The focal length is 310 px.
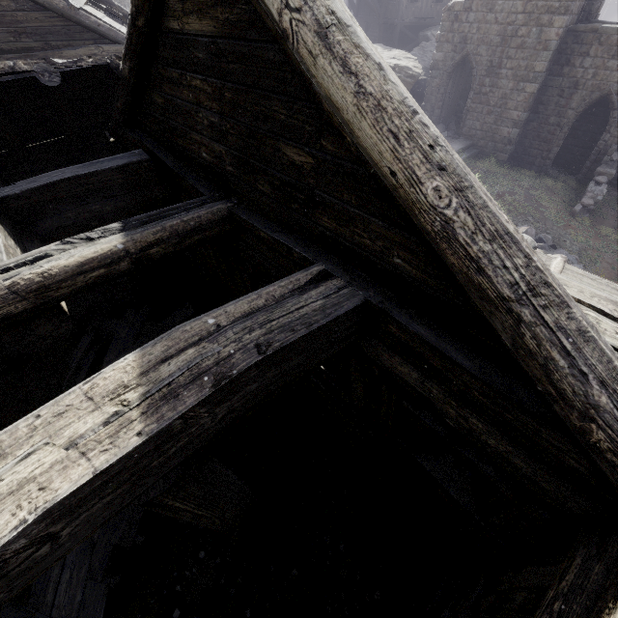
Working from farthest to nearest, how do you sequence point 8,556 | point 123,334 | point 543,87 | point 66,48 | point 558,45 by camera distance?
1. point 543,87
2. point 558,45
3. point 66,48
4. point 123,334
5. point 8,556

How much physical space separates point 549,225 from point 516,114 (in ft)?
23.7

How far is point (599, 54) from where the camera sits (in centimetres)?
1432

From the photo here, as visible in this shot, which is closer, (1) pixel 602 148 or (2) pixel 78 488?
(2) pixel 78 488

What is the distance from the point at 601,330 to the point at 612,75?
20.0 meters

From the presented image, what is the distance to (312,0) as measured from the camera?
183 centimetres

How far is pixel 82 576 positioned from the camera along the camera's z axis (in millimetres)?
5098

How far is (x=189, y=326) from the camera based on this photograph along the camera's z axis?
218 cm

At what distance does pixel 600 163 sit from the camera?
1611 cm

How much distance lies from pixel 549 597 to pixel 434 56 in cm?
2376

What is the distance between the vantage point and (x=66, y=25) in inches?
333

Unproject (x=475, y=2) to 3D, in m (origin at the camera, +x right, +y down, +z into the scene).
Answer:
(8.40, -15.46, 15.59)

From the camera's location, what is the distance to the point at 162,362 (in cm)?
196

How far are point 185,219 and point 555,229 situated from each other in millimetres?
16382

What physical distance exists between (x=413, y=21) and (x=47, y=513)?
119 ft

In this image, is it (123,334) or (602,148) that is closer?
(123,334)

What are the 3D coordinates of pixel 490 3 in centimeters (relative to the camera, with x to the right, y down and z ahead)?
(893, -1508, 1524)

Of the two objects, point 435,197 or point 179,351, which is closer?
point 435,197

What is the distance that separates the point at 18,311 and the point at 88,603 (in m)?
5.18

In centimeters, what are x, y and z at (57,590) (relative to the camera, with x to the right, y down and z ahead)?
(-404, 452, 496)

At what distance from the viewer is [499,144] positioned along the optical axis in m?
17.8

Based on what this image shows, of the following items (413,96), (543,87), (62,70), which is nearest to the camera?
(62,70)

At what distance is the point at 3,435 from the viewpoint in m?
1.71
